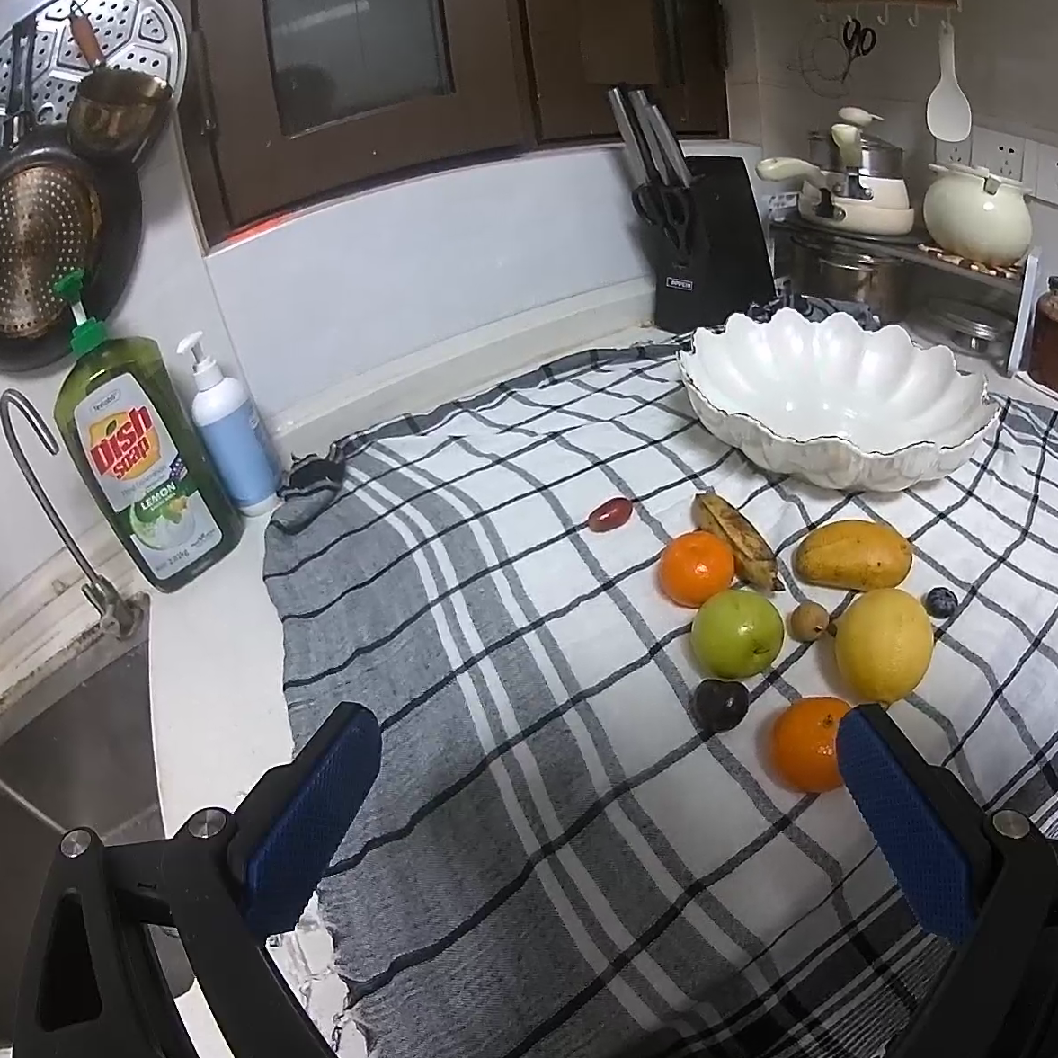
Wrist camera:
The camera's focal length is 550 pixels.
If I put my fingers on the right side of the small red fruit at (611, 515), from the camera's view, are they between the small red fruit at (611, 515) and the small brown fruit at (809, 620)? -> Yes
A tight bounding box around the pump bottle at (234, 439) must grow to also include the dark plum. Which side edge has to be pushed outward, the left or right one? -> Right
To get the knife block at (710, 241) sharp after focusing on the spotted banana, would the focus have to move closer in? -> No
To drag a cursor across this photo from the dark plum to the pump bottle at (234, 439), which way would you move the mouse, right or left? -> Left
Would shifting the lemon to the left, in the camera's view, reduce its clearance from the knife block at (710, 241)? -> Yes
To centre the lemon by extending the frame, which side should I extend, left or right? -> Right
